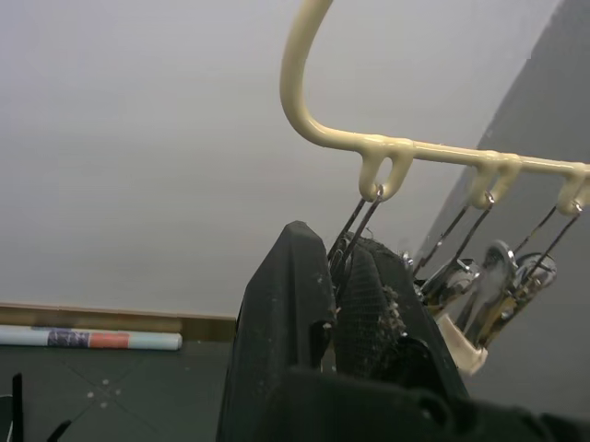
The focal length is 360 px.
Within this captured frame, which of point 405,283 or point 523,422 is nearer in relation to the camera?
point 523,422

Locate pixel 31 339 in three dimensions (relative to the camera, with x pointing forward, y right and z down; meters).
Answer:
(0.874, -0.639, 0.291)

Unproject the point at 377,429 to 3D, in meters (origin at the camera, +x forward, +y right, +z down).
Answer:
(0.045, 0.011, 0.026)

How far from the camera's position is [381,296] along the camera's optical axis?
0.072 metres

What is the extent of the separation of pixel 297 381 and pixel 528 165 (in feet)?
0.462

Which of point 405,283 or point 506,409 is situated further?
point 405,283

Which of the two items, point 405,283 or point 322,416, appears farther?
point 405,283

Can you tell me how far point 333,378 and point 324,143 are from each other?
7.2 centimetres

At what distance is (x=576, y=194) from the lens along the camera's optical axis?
16.6 cm

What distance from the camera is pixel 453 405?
5.0 centimetres

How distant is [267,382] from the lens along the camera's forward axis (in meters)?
0.060

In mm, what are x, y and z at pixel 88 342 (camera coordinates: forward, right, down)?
(916, -525, 312)

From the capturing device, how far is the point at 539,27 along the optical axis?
78.7 centimetres

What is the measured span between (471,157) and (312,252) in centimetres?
8.5

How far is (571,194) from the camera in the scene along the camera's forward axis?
166 millimetres

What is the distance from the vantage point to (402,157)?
0.373 ft

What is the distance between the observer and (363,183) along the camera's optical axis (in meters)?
0.117

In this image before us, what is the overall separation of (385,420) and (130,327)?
3.375 feet

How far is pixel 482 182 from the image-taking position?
0.133 meters

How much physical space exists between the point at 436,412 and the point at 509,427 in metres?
0.010
